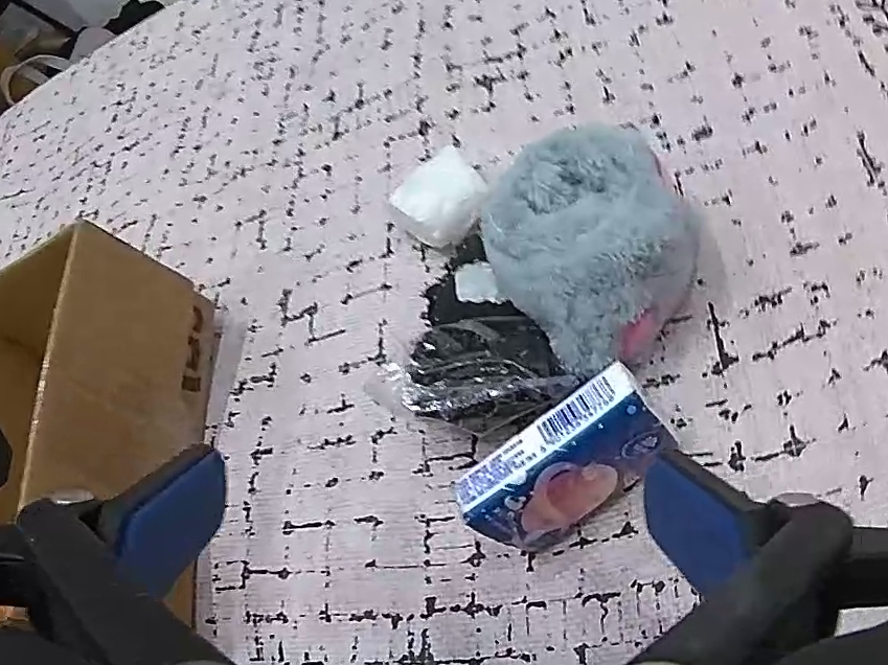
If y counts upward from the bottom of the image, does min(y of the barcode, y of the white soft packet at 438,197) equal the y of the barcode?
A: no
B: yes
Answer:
B: yes
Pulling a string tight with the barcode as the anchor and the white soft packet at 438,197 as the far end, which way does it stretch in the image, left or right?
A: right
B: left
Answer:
B: left
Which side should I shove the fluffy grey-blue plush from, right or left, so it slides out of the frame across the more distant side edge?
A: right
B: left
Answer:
A: right
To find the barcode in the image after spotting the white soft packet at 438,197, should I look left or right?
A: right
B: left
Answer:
A: right
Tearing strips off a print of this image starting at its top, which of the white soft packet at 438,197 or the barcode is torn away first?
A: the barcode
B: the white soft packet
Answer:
B: the white soft packet
